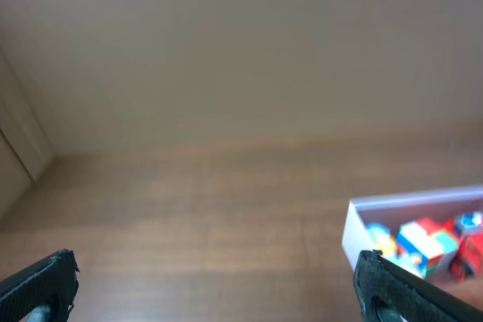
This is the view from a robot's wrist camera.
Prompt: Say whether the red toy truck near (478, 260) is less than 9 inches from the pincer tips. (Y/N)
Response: N.

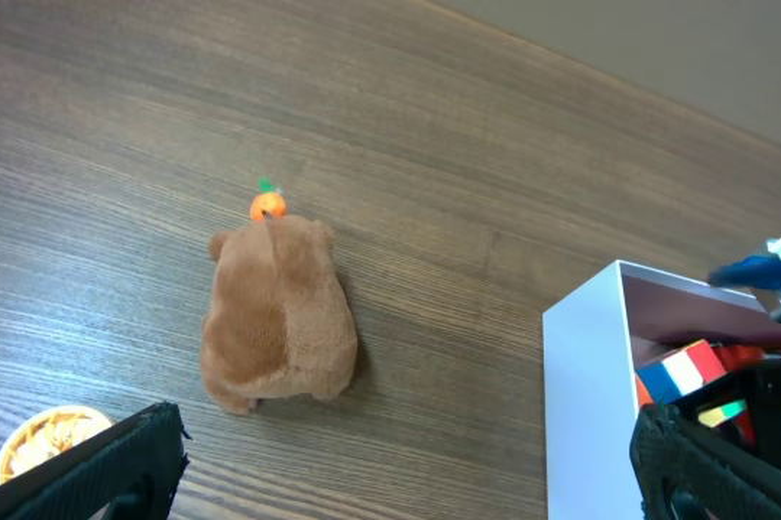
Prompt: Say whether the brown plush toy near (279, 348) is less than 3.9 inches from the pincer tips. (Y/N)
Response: N.

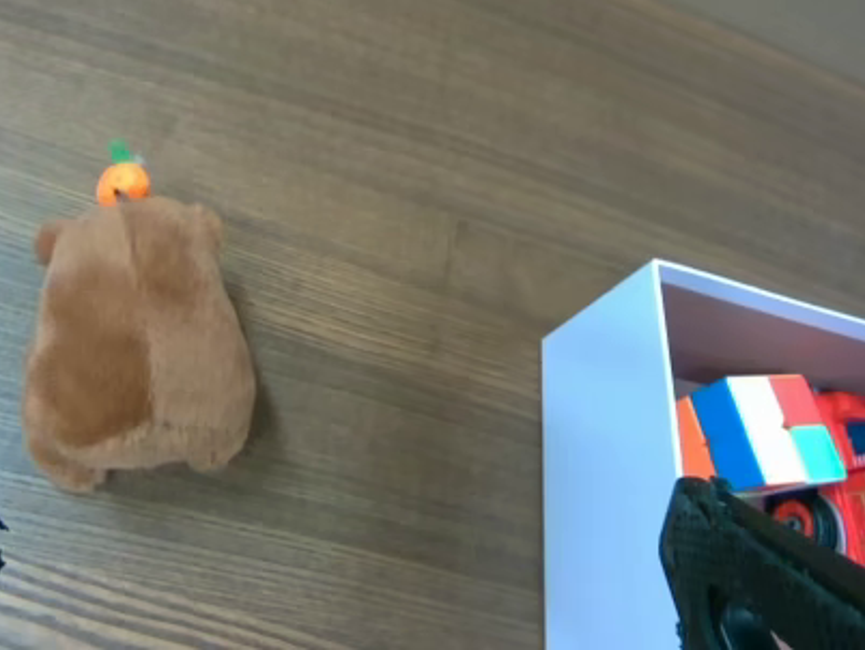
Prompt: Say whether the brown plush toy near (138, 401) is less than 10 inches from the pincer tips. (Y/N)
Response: Y.

